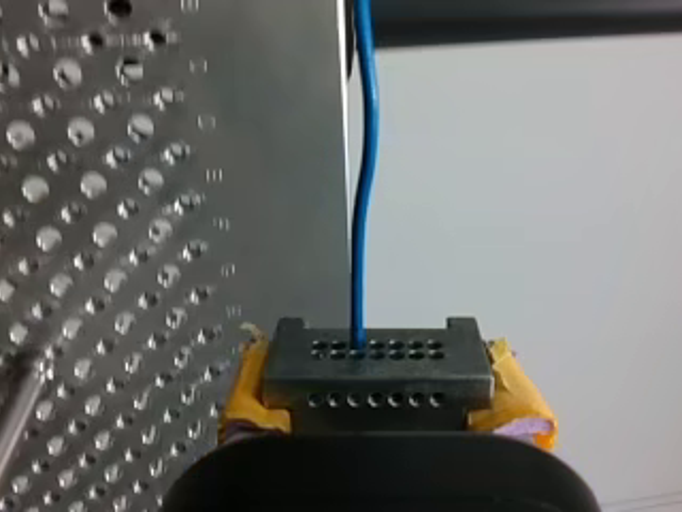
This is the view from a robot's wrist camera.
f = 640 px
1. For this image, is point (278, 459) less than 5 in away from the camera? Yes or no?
yes
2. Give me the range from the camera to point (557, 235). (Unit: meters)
around 1.036 m
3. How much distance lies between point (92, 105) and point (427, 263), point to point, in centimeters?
around 76.0 cm
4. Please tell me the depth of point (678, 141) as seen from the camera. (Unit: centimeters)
around 98.7 cm
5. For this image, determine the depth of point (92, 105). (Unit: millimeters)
around 225 mm
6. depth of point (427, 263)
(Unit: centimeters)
around 95.2 cm
